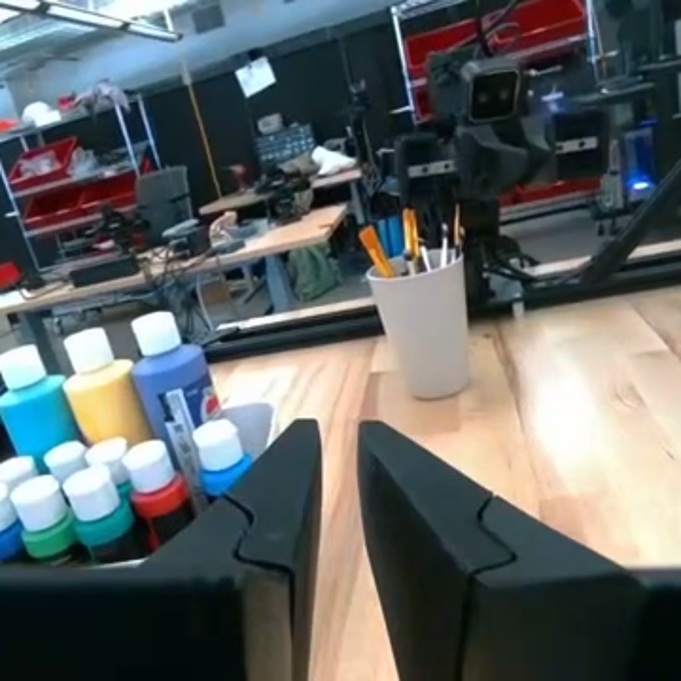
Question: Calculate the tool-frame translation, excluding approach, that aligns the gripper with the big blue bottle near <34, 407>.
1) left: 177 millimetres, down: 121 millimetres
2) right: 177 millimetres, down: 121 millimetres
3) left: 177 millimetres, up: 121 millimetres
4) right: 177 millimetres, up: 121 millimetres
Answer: 1

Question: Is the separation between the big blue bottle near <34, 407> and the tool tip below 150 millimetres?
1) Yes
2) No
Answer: 2

